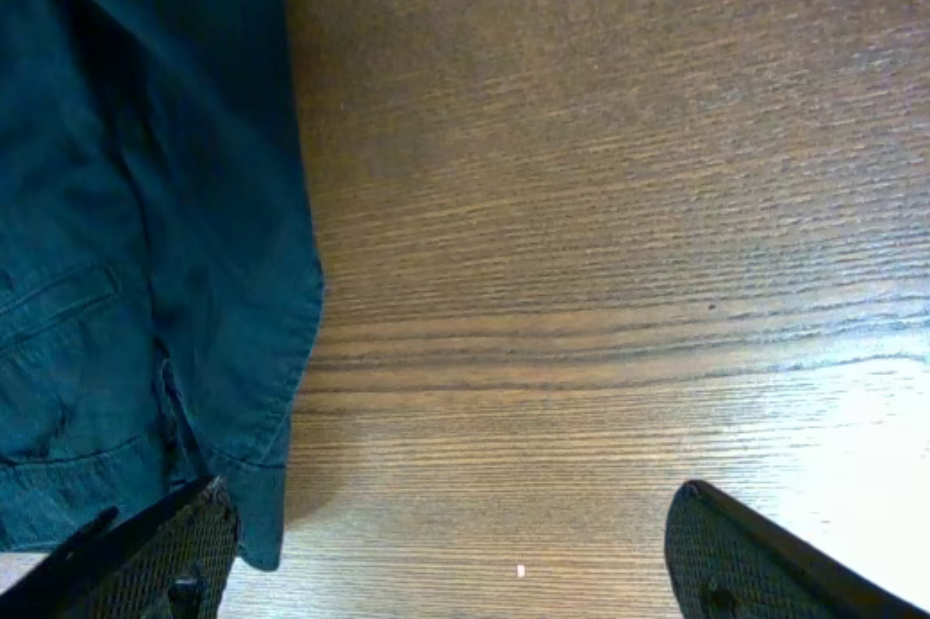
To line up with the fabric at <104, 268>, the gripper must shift left.
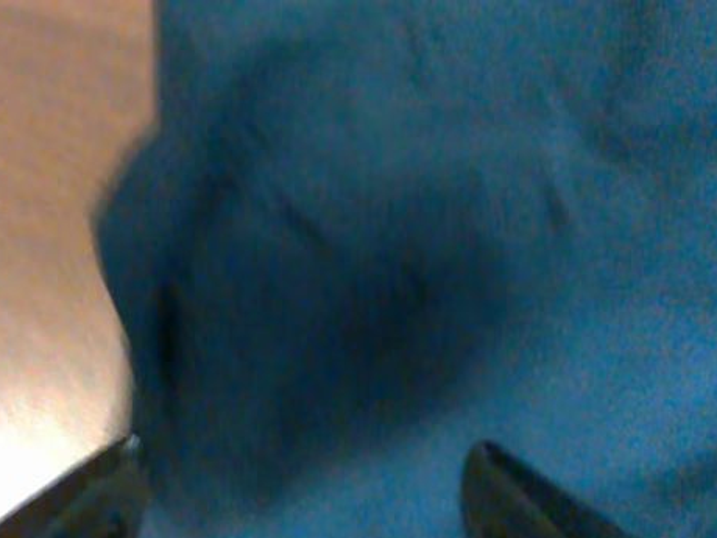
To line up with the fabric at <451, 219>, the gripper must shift right.
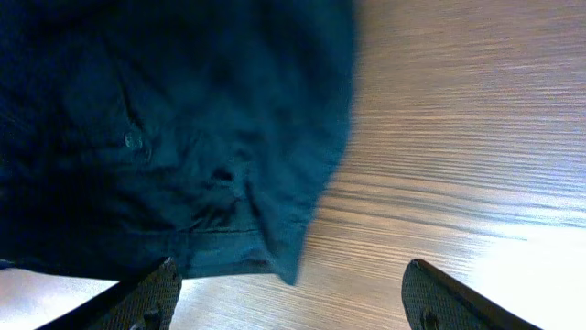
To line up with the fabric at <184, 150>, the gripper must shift left.
